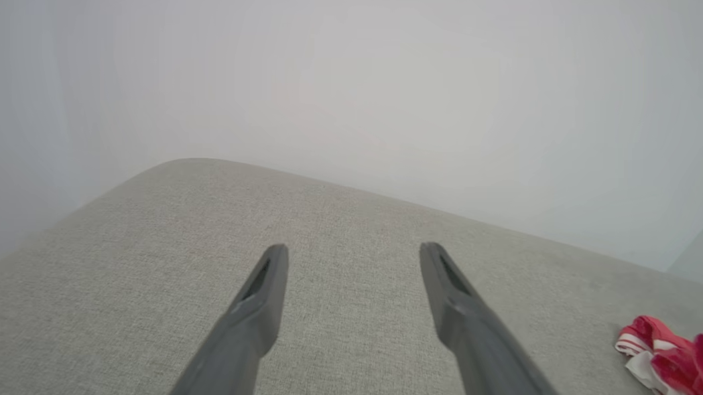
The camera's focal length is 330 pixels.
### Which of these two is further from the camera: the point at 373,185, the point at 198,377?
point at 373,185

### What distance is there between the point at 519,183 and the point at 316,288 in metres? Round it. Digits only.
0.53

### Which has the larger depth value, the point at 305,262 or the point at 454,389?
point at 305,262

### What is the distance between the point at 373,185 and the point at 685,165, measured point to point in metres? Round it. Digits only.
0.61

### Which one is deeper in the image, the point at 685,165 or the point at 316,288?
point at 685,165

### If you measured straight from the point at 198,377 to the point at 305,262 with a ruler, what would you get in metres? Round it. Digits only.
0.24

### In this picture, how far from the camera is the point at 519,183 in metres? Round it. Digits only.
0.64

